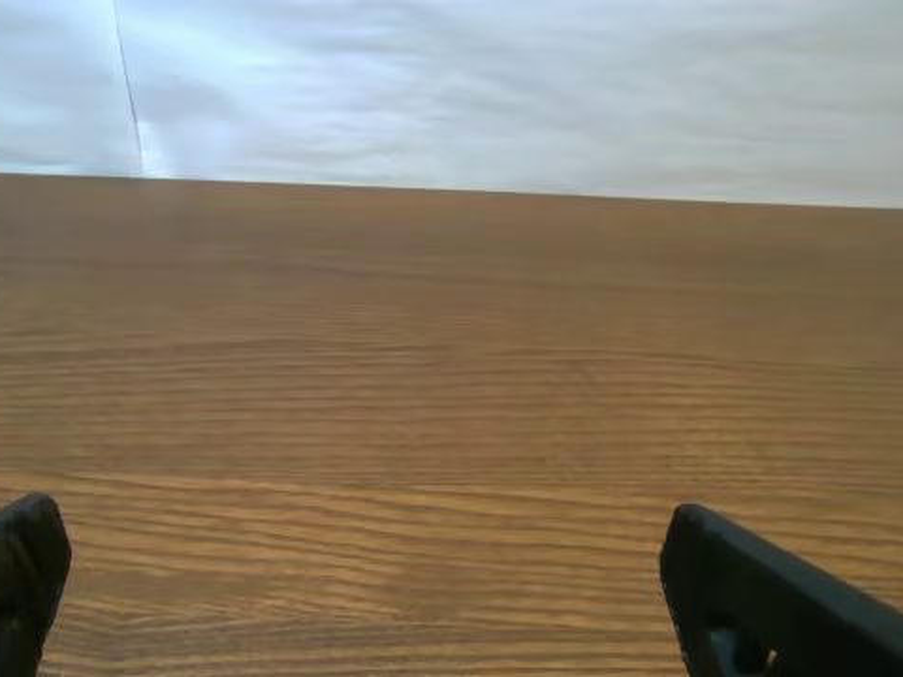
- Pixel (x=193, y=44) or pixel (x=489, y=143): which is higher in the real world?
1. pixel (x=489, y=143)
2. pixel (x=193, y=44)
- 2
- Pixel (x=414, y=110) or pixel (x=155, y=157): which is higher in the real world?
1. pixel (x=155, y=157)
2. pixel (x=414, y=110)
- 2
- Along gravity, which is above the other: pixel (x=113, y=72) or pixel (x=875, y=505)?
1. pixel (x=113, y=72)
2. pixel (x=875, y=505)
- 1
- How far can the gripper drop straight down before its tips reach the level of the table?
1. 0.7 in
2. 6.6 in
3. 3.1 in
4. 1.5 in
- 2
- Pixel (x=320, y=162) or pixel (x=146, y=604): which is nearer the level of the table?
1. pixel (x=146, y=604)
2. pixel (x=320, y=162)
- 1
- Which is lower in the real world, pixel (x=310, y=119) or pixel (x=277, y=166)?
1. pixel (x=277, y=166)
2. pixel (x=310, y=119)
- 1
